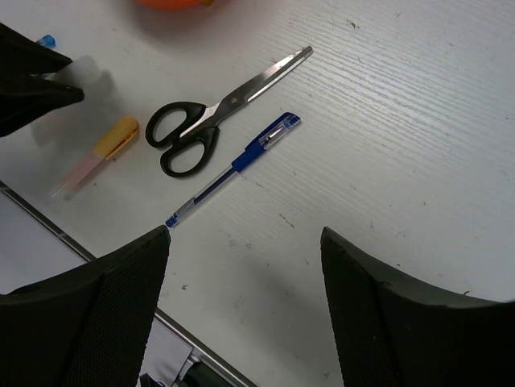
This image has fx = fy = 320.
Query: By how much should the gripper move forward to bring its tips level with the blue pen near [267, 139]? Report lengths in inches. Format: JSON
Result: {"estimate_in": 4.4}
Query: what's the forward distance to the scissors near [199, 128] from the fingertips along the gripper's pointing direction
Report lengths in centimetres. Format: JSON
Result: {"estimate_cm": 13.2}
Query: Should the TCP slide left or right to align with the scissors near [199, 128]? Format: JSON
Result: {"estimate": "left"}
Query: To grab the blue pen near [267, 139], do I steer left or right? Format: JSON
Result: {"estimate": "right"}
